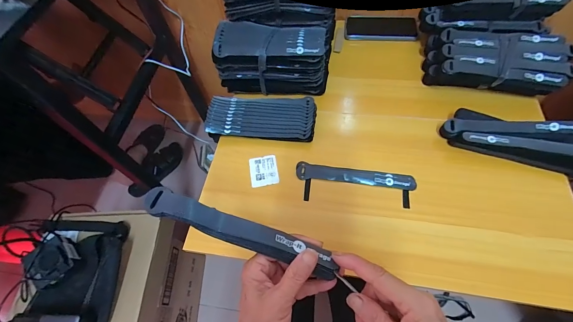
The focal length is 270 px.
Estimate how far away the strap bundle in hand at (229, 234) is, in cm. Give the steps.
Edges: (144, 195), (339, 269)
Actual size ≈ 19.5 cm
Apparent size = √((339 − 144)² + (269 − 195)²) = 209 px
Distance = focal length × actual size ÷ apparent size = 270 × 19.5 ÷ 209 = 25.2 cm
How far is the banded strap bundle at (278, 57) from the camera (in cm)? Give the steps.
Edges: (211, 54), (328, 62)
Actual size ≈ 22.9 cm
Apparent size = √((328 − 211)² + (62 − 54)²) = 117 px
Distance = focal length × actual size ÷ apparent size = 270 × 22.9 ÷ 117 = 52.8 cm
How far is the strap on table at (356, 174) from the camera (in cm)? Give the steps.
Edges: (296, 170), (416, 182)
Actual size ≈ 20.7 cm
Apparent size = √((416 − 296)² + (182 − 170)²) = 121 px
Distance = focal length × actual size ÷ apparent size = 270 × 20.7 ÷ 121 = 46.2 cm
